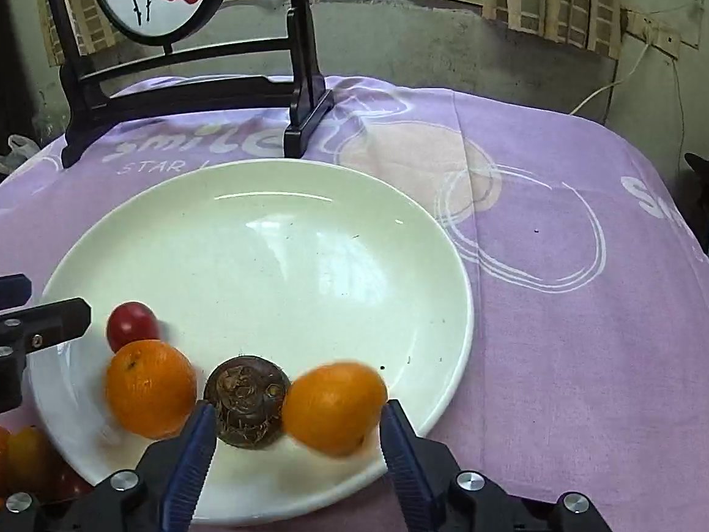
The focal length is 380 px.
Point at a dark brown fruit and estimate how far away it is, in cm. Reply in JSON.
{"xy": [246, 400], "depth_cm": 15.8}
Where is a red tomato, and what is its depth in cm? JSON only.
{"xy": [131, 324], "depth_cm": 18.5}
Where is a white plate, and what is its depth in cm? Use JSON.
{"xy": [272, 238], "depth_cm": 25.6}
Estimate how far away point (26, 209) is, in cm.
34.9
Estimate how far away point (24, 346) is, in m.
0.115
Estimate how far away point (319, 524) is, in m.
0.144
